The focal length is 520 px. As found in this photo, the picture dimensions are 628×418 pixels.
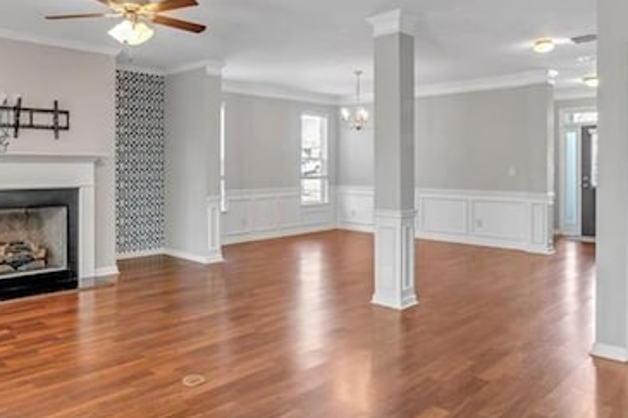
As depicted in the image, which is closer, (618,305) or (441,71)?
(618,305)

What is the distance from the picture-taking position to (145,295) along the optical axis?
16.9 ft

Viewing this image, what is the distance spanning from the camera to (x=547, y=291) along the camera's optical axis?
5.96 metres

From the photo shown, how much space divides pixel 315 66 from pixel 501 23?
8.89 feet

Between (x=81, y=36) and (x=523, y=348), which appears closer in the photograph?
(x=523, y=348)

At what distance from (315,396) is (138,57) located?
198 inches

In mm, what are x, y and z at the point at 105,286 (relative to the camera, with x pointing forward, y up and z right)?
(5410, -839, -2261)

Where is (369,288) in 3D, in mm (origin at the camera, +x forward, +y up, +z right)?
(5802, -826, 539)

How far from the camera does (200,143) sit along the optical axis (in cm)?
689

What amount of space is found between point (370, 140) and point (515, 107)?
2.64m

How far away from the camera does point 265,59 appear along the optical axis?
22.3 ft

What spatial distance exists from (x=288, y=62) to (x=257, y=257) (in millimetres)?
2781

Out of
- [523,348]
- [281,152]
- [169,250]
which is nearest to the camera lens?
[523,348]

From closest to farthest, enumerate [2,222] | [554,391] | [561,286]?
[554,391]
[2,222]
[561,286]

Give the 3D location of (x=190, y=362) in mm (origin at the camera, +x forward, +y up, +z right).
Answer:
(3488, -1023, -847)

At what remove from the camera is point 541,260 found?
25.6 feet

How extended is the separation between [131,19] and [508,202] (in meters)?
6.90

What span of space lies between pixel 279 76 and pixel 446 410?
6.17 metres

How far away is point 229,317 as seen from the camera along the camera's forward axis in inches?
179

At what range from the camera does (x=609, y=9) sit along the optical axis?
382cm

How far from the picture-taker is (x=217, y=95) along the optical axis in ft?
22.6

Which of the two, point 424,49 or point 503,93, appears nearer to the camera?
point 424,49

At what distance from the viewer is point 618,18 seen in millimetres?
3795
